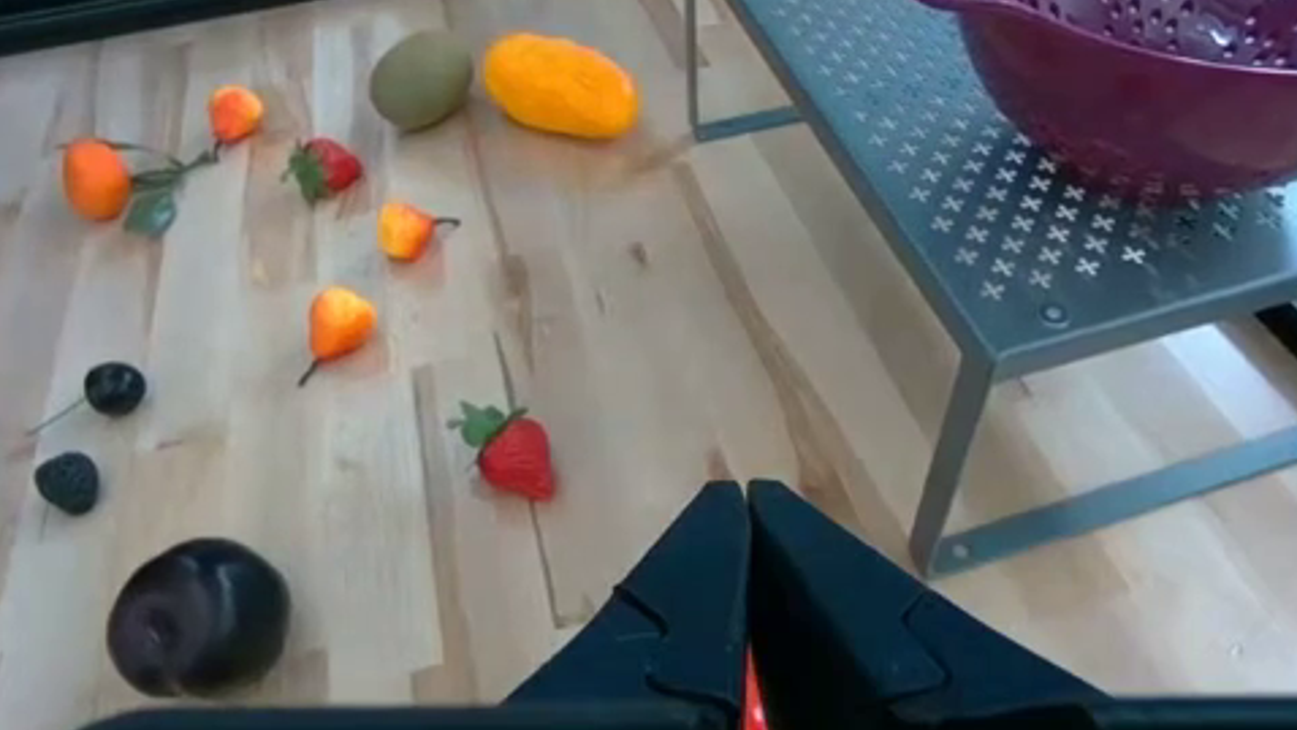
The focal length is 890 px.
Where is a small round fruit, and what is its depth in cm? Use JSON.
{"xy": [419, 82], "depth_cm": 54.0}
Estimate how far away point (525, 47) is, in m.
0.53
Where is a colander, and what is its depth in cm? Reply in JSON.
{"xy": [1219, 33], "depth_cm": 30.2}
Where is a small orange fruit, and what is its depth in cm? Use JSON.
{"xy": [93, 166], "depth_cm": 49.8}
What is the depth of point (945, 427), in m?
0.29
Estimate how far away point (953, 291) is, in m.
0.26
